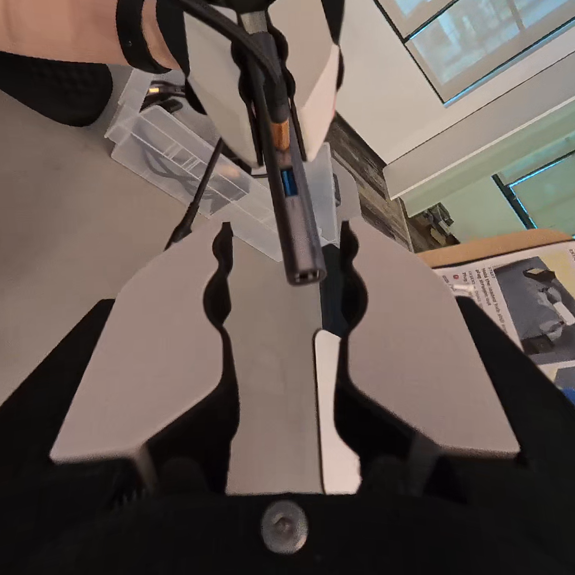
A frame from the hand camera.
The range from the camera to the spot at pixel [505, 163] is 330.9 cm.
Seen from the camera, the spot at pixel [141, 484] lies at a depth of 6.9 cm.
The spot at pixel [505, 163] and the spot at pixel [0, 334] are 382.7 cm apart.
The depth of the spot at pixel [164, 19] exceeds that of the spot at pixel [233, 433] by 10.3 cm.
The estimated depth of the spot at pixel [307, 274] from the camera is 14.6 cm.
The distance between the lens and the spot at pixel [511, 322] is 45.4 cm.
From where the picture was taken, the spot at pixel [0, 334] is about 29.9 cm away.
